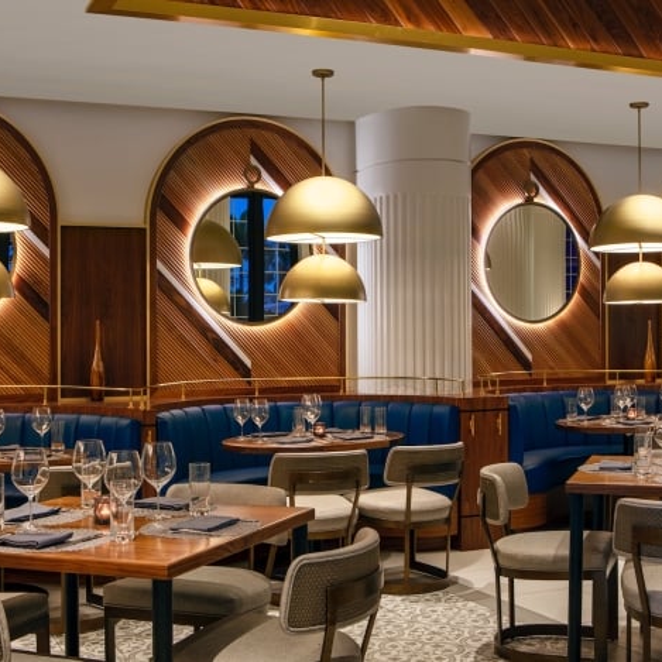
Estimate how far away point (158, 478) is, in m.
3.443
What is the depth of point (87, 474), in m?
3.525
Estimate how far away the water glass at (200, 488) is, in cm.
347.9
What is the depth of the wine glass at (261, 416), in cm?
657.4
